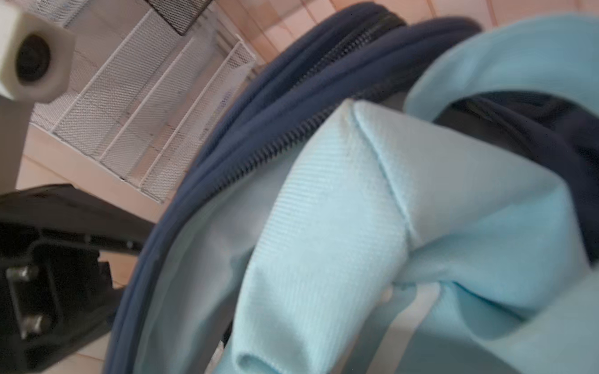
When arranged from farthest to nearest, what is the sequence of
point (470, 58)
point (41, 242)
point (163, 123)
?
point (163, 123) > point (41, 242) > point (470, 58)

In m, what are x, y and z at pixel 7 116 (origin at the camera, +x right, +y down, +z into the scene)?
(-0.120, -0.027, 0.124)

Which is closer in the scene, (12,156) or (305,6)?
(12,156)

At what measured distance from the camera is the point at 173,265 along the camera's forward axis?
0.322 feet

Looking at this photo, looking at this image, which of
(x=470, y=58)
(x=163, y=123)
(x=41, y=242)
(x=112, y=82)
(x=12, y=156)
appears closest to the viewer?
(x=470, y=58)

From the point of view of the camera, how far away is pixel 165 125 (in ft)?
1.836

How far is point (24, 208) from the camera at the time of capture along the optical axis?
110mm

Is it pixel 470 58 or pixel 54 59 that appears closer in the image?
pixel 470 58

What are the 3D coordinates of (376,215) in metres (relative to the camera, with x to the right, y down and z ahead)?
(0.017, 0.006, 0.067)

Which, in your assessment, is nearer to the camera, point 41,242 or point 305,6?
point 41,242

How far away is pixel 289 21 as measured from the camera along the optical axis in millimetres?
554

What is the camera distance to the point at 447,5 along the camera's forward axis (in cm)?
39.0

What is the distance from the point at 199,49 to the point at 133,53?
11.5 centimetres

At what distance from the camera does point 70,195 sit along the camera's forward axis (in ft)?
0.422

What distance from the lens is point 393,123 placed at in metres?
0.069

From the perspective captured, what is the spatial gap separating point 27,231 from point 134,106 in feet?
1.566

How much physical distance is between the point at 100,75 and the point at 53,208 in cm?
47.0

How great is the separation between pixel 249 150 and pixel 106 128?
530 millimetres

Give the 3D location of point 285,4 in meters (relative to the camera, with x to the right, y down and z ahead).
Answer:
(-0.025, -0.296, 0.530)

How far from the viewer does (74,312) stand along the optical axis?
0.396 feet

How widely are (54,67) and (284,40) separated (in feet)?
1.729

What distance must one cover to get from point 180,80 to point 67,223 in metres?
0.506

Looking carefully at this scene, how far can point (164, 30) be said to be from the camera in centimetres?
52.5
